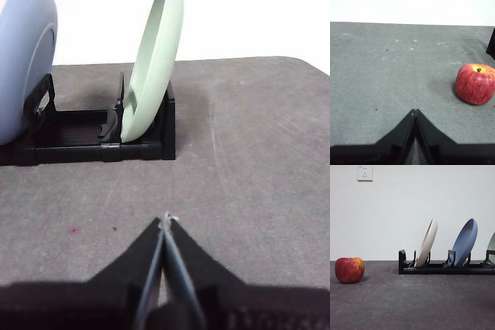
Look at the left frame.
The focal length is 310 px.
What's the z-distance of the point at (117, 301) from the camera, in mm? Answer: Roughly 47 mm.
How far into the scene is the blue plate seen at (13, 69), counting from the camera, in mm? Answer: Roughly 297 mm.
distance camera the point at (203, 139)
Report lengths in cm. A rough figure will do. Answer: Roughly 43 cm.
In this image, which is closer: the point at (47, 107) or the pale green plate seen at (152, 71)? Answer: The pale green plate seen at (152, 71).
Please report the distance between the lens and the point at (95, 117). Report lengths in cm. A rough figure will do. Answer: Roughly 46 cm.
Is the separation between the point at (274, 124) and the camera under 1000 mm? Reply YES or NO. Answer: YES.
